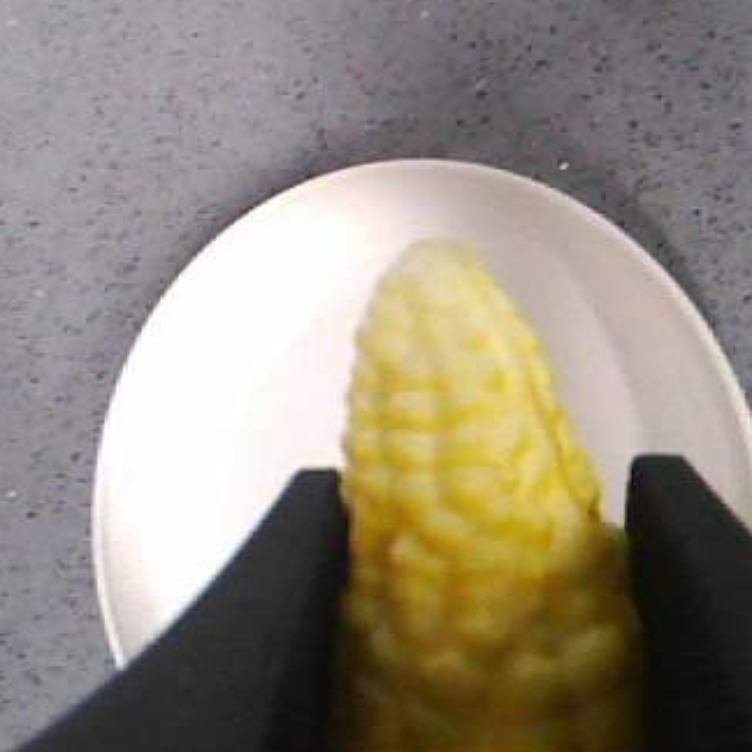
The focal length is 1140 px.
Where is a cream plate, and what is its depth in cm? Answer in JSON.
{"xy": [230, 386], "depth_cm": 35.0}
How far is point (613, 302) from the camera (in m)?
0.31
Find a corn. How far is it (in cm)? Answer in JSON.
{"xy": [490, 671], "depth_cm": 9.0}
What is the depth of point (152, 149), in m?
0.38
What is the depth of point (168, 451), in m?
0.35
